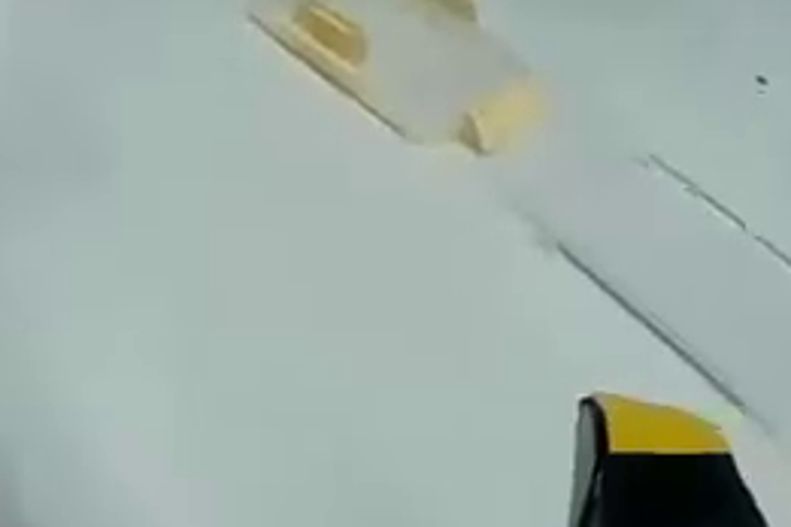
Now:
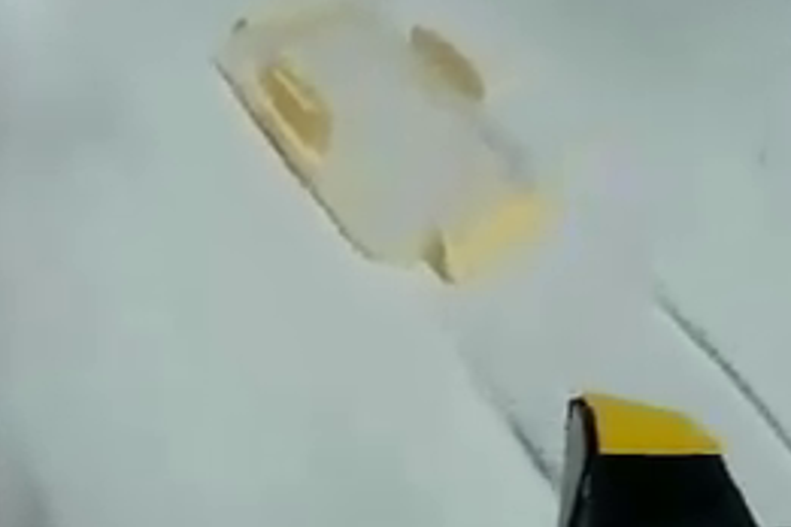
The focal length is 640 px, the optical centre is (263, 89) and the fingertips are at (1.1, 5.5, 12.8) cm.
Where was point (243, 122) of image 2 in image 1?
[281, 55]
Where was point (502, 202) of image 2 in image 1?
[512, 95]
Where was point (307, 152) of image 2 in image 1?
[347, 67]
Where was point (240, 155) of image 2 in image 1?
[280, 82]
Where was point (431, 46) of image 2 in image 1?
out of view
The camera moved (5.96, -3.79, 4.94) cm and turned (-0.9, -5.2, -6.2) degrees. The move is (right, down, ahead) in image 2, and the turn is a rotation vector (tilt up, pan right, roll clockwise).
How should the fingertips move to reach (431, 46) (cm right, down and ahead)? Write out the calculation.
Match in image 1: out of view, so can't triangulate
Depth by eye ≈ 34.4 cm
Right of the camera ≈ 9.3 cm
Down from the camera ≈ -2.3 cm
From the fingertips = (right, down, depth) - fingertips = (9.3, -2.3, 34.4) - (1.1, 5.5, 12.8) = (8.2, -7.8, 21.6) cm
Between the fingers? no
